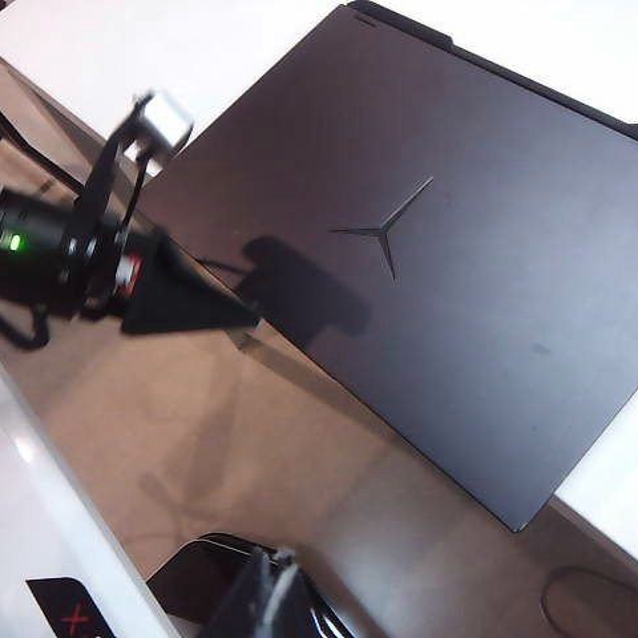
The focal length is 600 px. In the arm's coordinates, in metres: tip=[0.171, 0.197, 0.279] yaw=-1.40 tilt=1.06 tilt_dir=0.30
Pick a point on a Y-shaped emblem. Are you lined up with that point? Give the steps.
Y-shaped emblem: at (383, 233)
Spot straight below the gripper: (415, 620)
Offset right in the picture ~ -0.009 m
Offset up in the picture ~ 0.228 m
Picture right, in the arm's axes = (cos(yaw), sin(yaw)) = (cos(-1.40), sin(-1.40)) = (0.170, -0.985)
Picture up, in the arm's axes = (-sin(yaw), cos(yaw)) = (0.985, 0.170)
Move = offset right * picture right + offset up * picture up = -0.009 * (0.170, -0.985) + 0.228 * (0.985, 0.170) = (0.223, 0.048) m
Target = tip + move = (0.171, 0.197) + (0.223, 0.048) = (0.394, 0.245) m
Length of the move = sqrt(0.223**2 + 0.048**2) = 0.228 m
Lined up (within 0.02 m)? 0.228 >= 0.02, so no
